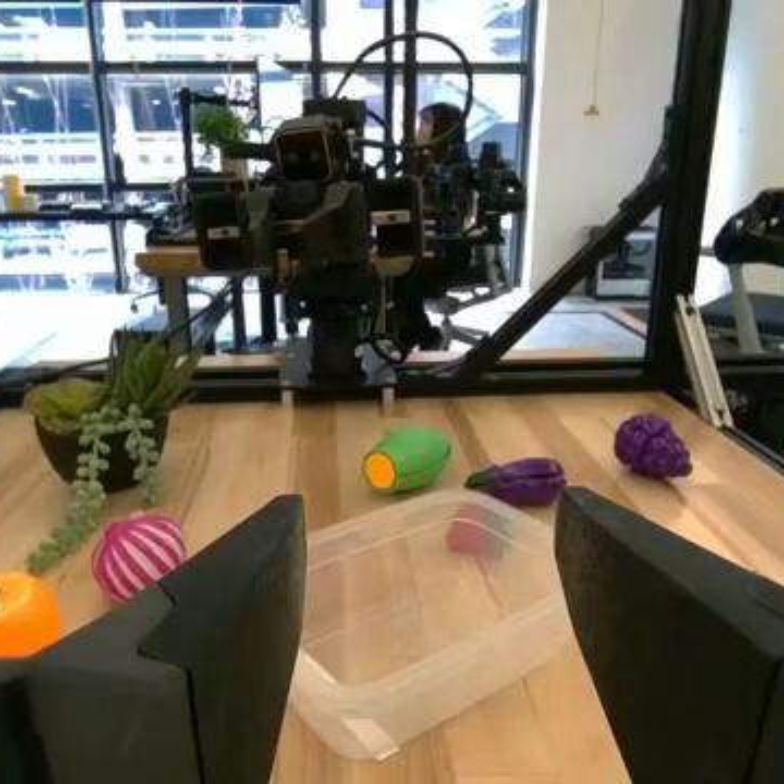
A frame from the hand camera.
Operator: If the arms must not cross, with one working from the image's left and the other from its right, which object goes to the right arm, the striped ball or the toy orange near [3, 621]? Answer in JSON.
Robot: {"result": "the striped ball"}
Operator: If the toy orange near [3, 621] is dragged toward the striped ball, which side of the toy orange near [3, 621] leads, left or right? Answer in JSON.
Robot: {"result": "right"}
